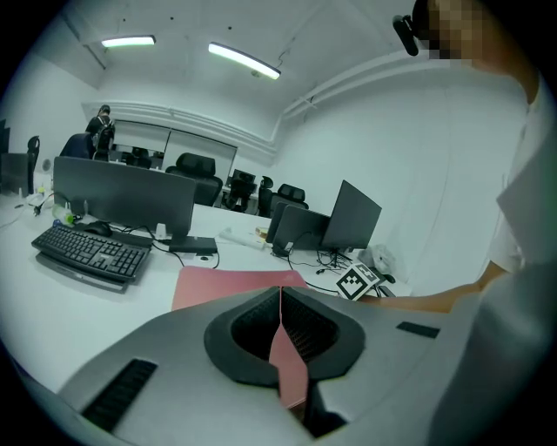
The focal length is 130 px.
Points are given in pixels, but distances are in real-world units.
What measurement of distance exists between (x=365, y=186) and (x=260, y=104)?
9.496ft

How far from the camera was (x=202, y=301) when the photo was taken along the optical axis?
0.895 ft

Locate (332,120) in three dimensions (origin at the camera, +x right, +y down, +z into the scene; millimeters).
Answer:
(892, -1712, 1807)

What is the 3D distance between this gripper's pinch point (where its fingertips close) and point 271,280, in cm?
37.8

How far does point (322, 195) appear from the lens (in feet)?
5.919

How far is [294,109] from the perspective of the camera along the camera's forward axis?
7.685 feet

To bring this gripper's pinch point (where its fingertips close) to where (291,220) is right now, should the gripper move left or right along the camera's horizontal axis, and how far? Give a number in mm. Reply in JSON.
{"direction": "right", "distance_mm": 53}

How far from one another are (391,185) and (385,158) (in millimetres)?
308

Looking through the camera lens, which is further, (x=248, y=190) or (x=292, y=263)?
(x=248, y=190)

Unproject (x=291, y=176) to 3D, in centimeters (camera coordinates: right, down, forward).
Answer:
(25.8, -91.3, 253.6)

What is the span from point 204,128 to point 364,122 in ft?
10.415

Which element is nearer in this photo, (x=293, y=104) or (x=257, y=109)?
(x=293, y=104)

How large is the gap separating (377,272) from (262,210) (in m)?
1.641

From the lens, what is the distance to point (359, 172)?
135.4 cm

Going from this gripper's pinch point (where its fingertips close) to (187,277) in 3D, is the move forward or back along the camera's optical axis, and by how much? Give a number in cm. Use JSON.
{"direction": "forward", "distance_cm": 21.1}

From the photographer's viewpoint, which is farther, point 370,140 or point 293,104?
point 293,104

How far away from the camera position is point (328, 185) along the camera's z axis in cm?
173.1

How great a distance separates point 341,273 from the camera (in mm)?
668

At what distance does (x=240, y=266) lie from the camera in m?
0.477

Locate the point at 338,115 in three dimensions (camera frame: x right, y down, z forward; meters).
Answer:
(0.965, -1.747, 1.696)

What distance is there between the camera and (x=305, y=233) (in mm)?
728

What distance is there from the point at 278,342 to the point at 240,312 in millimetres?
285

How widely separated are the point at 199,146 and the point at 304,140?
2.485m

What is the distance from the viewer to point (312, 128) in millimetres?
2207

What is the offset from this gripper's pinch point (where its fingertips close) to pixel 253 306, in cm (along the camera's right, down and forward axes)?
(-2.4, -0.1, -3.6)

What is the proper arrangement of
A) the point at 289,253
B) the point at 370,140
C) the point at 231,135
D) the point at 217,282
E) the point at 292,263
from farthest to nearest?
the point at 231,135 → the point at 370,140 → the point at 289,253 → the point at 292,263 → the point at 217,282

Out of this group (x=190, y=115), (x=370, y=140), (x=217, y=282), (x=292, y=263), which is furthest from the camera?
(x=190, y=115)
